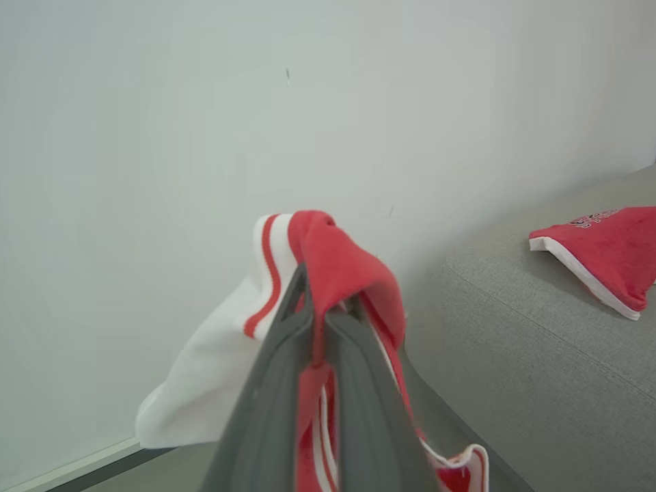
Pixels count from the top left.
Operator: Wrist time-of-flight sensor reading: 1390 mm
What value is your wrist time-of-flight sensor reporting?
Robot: 1390 mm
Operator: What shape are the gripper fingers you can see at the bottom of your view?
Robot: They are long and tapered, narrowing toward their tips.
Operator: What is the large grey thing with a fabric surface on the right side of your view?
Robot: It looks like a piece of upholstered furniture, such as a sofa.
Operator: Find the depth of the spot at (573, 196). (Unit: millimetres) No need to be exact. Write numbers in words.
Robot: Seven hundred eleven millimetres.
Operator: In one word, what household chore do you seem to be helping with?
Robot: Laundry
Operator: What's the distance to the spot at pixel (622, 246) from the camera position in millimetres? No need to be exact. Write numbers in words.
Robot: Four hundred one millimetres.
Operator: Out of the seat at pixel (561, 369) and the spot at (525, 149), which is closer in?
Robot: The seat at pixel (561, 369).
